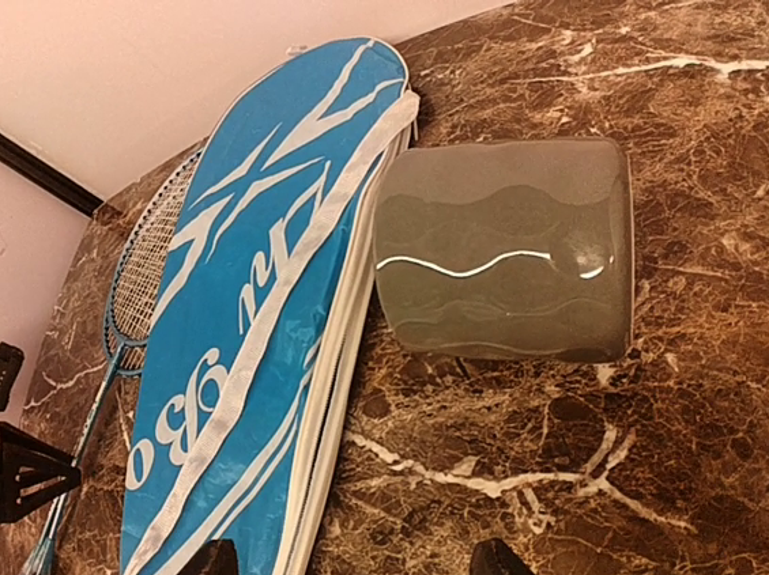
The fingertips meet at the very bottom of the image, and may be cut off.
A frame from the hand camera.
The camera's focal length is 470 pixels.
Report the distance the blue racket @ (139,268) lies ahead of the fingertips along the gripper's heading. Around 0.36 m.
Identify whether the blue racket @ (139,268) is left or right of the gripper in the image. Left.
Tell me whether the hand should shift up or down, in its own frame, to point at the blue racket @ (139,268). Down.
